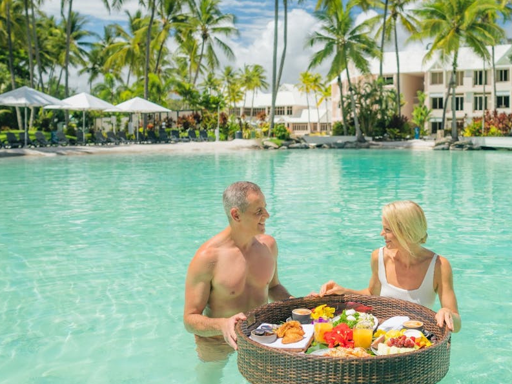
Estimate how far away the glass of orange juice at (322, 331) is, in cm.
273.8
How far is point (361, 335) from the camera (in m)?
2.62
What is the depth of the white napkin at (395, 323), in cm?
285.2
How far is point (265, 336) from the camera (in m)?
2.68
